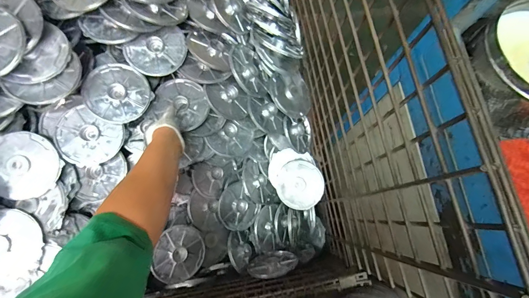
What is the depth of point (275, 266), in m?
0.752
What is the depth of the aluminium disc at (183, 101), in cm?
67.3
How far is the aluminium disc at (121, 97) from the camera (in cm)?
62.2
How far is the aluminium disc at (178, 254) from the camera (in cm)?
70.4
